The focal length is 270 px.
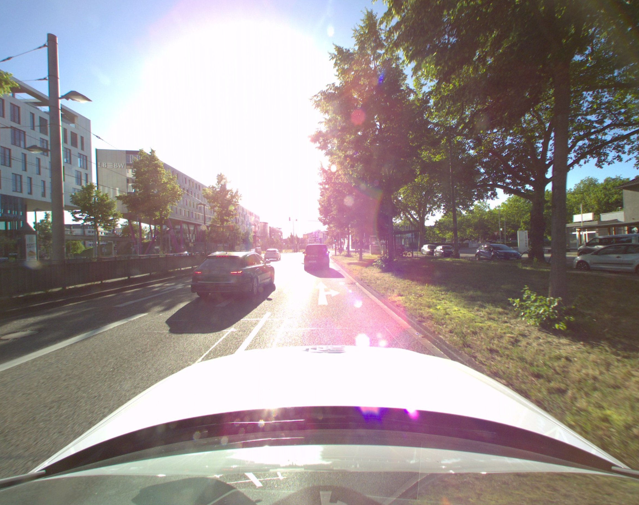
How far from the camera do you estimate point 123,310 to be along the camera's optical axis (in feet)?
23.4

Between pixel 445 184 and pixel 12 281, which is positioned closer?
pixel 12 281

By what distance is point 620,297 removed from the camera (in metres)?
5.95

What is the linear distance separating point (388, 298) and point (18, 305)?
9817 mm

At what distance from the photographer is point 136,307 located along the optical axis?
745 centimetres

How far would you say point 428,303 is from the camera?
6445mm

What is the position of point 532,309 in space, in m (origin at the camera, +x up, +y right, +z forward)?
(-0.92, 3.48, 4.35)

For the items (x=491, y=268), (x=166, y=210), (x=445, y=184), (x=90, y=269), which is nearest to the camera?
(x=90, y=269)

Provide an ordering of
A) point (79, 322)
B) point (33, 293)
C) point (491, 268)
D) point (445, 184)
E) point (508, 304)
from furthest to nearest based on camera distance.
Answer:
point (445, 184) → point (491, 268) → point (33, 293) → point (79, 322) → point (508, 304)

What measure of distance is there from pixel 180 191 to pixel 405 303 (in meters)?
13.8

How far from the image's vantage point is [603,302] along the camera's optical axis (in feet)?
18.6

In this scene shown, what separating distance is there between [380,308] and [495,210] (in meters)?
80.5

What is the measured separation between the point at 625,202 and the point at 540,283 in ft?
99.4

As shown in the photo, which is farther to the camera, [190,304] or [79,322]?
[190,304]

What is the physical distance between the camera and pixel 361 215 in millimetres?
21168

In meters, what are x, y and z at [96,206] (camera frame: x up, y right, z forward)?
(4.00, -19.44, 23.18)

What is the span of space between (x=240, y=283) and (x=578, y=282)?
10075 millimetres

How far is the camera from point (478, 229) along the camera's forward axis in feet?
199

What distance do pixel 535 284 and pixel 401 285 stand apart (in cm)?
391

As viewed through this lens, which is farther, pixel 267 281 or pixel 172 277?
pixel 172 277

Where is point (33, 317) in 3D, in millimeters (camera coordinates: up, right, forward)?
(-1523, -6834, 6445)

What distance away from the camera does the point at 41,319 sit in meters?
6.27

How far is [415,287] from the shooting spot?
8790mm
